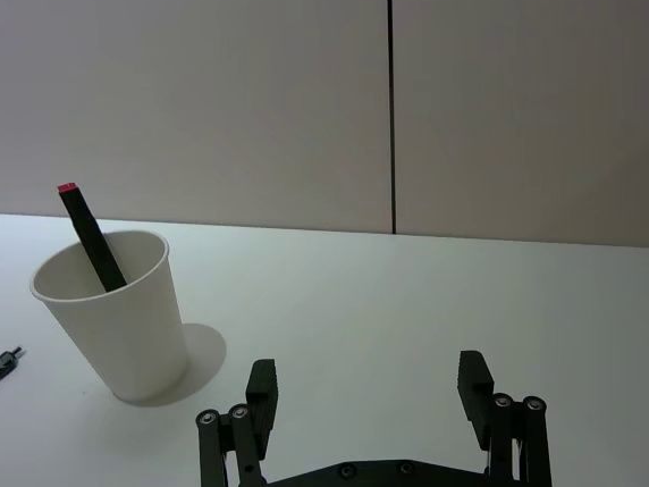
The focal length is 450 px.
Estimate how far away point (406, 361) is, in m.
0.375
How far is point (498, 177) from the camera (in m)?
0.473
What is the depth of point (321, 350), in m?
0.390
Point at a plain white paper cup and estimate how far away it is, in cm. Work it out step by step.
Position in the image: (125, 328)
Edges: (78, 348), (170, 273)
Size in pixels = √((170 − 78)² + (348 − 273)²) = 119 px
Real size ≈ 7.9 cm
Depth = focal length × real size ÷ size in pixels = 450 × 7.9 ÷ 119 = 29.9 cm
